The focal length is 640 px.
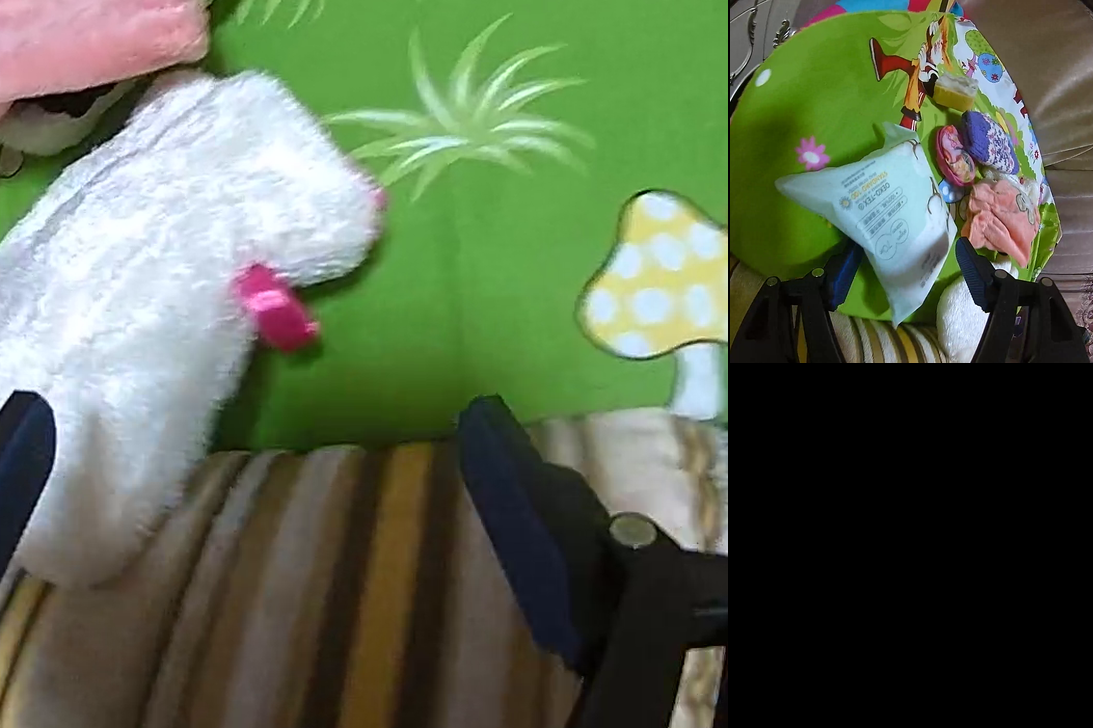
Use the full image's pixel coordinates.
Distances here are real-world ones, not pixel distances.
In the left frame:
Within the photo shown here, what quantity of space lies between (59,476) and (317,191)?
100 millimetres

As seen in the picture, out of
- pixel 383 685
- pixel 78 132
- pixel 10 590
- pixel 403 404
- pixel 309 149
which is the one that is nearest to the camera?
pixel 383 685

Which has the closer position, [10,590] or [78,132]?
[10,590]

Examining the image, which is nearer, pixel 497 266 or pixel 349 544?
pixel 349 544

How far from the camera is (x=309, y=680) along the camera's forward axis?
125 millimetres

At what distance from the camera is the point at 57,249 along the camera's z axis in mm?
159

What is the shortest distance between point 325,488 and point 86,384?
6.5 cm

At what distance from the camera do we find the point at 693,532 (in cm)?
14.4

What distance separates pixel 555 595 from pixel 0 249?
221mm

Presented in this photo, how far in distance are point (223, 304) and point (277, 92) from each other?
68mm

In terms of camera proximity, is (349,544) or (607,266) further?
(607,266)

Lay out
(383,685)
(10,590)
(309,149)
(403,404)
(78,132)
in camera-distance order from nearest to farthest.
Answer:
(383,685) < (10,590) < (309,149) < (403,404) < (78,132)

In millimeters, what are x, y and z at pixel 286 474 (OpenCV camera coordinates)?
(-20, 30, 169)

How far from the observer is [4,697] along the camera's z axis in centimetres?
12.6

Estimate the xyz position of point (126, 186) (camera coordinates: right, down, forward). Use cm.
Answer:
(-6.7, -4.9, 16.7)

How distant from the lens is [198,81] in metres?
0.191

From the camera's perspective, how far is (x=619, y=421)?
0.172m

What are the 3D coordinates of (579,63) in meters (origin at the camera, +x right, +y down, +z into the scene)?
(0.081, -0.102, 0.203)

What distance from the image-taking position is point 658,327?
0.184 metres

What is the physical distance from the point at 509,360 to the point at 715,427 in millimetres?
70

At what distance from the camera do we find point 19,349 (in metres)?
0.153

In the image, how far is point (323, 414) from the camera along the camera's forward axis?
20.1 centimetres

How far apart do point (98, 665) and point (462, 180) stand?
7.01 inches
